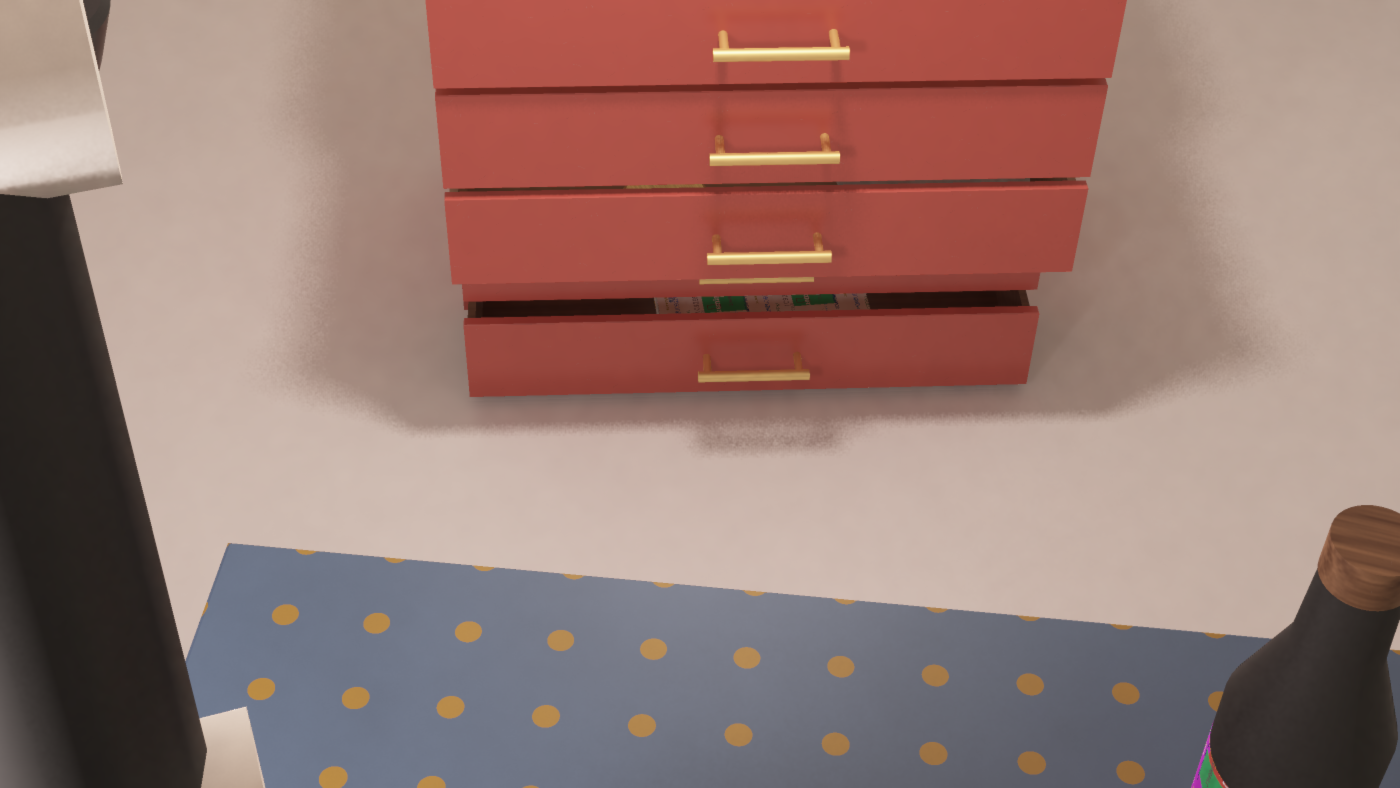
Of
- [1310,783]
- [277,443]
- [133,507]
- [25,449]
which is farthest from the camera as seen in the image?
[277,443]

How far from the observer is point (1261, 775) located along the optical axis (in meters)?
0.680

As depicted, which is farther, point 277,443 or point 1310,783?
point 277,443

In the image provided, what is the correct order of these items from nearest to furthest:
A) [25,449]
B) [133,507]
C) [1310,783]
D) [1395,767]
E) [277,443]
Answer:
[25,449], [133,507], [1310,783], [1395,767], [277,443]

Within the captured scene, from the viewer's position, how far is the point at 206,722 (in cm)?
60.3

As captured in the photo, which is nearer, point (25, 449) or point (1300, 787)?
point (25, 449)

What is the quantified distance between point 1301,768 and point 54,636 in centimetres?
40.6

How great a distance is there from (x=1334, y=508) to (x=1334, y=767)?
54.64 inches

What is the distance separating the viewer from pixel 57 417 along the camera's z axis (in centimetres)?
49.6

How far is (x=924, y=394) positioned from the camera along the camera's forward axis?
209.5cm

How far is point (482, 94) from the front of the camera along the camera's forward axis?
1.707 m

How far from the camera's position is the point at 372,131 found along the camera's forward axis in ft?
7.877

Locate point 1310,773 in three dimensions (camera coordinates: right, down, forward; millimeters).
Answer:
(206, 128, 670)

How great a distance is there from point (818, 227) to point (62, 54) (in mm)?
1412

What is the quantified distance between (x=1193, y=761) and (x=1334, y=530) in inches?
9.56

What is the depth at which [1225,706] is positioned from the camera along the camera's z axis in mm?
693

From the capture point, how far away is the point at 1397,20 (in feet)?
8.568

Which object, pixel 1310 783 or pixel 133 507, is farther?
pixel 1310 783

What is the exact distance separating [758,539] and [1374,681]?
130.1 centimetres

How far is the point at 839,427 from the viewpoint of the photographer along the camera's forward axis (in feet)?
6.751

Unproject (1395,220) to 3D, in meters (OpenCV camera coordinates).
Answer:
(0.811, -0.202, 2.316)

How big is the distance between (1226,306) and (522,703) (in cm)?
151.5

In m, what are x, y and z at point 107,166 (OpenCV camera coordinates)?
(-0.139, -0.053, 0.465)
